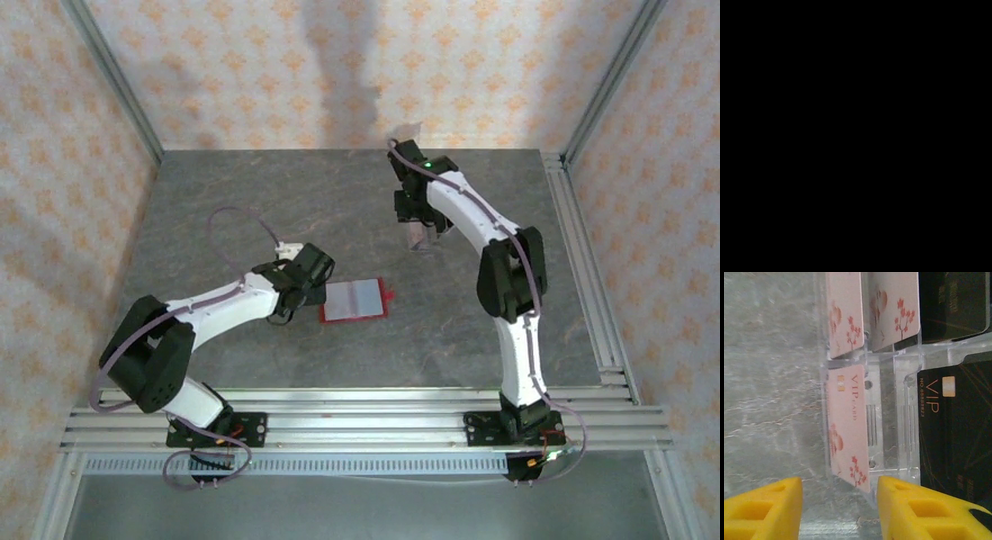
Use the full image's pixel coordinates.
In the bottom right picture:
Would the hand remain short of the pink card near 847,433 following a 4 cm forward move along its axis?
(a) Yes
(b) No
(a)
